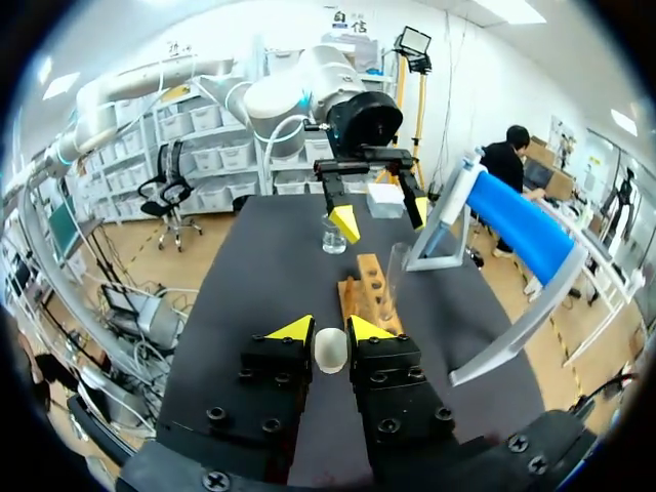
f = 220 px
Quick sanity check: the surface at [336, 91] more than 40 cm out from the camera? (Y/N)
N

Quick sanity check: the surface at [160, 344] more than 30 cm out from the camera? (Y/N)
Y

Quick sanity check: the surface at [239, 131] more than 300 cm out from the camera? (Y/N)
N

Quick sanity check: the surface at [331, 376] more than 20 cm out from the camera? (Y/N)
Y

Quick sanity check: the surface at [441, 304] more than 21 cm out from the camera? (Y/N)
Y

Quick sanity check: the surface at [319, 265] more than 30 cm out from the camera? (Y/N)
Y

